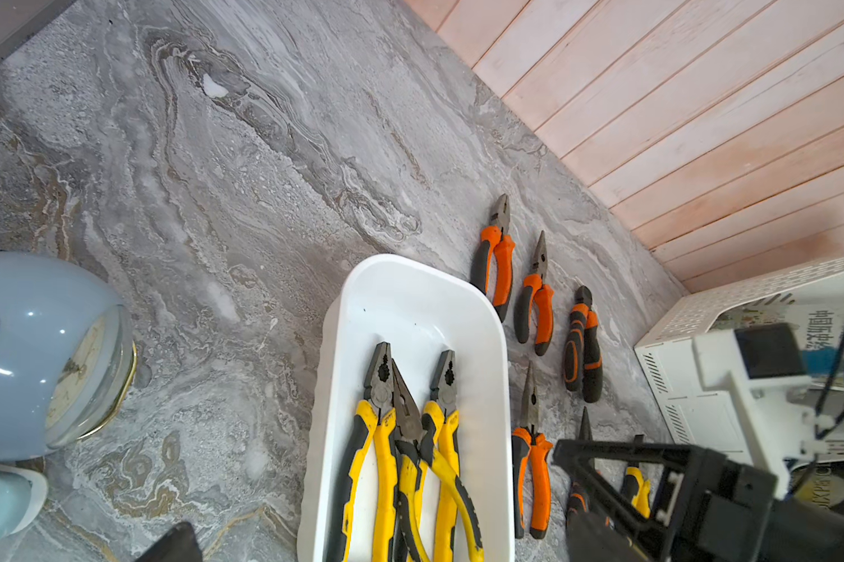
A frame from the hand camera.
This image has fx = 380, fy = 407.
Quick one: lateral offset from the jaws to the pale blue clock near <0, 353>?
left by 14.6 centimeters
In the approach direction, what's the distance between the fingertips and the pale blue clock near <0, 353>?
6.0 centimeters
image from the wrist: is it up or down to get on the pale blue clock near <0, 353>
up
